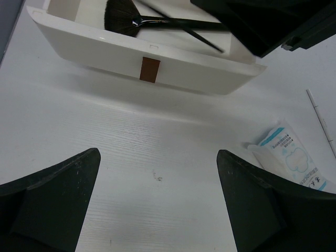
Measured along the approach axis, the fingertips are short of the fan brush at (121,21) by 20.7 cm.
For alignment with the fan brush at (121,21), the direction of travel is left.
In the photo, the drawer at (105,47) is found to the left of the gripper.
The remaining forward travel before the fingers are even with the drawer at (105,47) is 13.2 cm.
